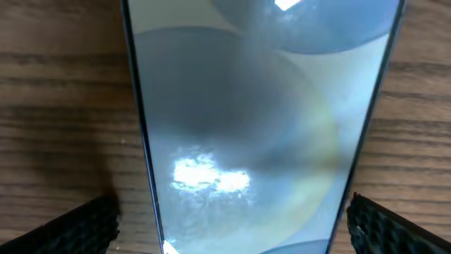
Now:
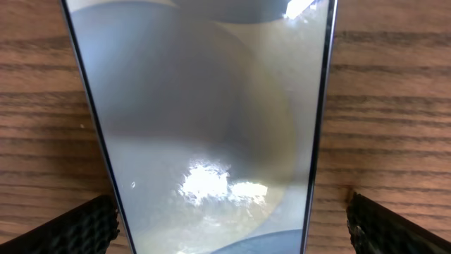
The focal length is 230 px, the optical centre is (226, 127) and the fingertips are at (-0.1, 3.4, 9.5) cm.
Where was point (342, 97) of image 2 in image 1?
[378, 119]
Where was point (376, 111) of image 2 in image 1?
[406, 133]
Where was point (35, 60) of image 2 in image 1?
[82, 76]
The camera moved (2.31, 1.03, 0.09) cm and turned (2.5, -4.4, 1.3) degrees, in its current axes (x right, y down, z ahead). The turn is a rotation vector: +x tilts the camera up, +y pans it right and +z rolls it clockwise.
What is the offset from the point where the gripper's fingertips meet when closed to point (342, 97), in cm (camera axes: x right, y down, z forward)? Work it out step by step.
Match in image 1: (378, 119)
Lens distortion: small
With the camera's turn undone = (378, 119) rotated by (-2.5, 4.4, -1.3) degrees = (405, 125)
Parallax in x = 405 - 342 = 63 px
Pixels from centre = 405 - 226 = 179 px
Depth = (focal length × move right - pixels from centre × move ahead) / parallax = (230 × 2.31 - 179 × 0.09) / 63 = (531.3 - 16.11) / 63 = 515.19 / 63 = 8.2 cm
Right of the camera = (x - centre x) × depth / focal length = (342 - 226) × 8.2 / 230 = 4.1 cm
Down from the camera = (y - centre y) × depth / focal length = (97 - 127) × 8.2 / 230 = -1.1 cm
Offset = (right, down, depth) - fingertips = (4.1, -1.1, 8.2) - (-0.1, 3.4, 9.5) = (4.2, -4.5, -1.3) cm
Between the fingers? no
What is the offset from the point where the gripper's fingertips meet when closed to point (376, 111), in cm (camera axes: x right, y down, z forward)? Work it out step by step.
Match in image 1: (406, 133)
Lens distortion: small
With the camera's turn undone = (406, 133) rotated by (-2.5, 4.4, -1.3) degrees = (437, 139)
Parallax in x = 437 - 376 = 61 px
Pixels from centre = 437 - 226 = 211 px
Depth = (focal length × move right - pixels from centre × move ahead) / parallax = (230 × 2.31 - 211 × 0.09) / 61 = (531.3 - 18.99) / 61 = 512.31 / 61 = 8.4 cm
Right of the camera = (x - centre x) × depth / focal length = (376 - 226) × 8.4 / 230 = 5.5 cm
Down from the camera = (y - centre y) × depth / focal length = (111 - 127) × 8.4 / 230 = -0.6 cm
Offset = (right, down, depth) - fingertips = (5.5, -0.6, 8.4) - (-0.1, 3.4, 9.5) = (5.6, -4.0, -1.1) cm
Between the fingers? no
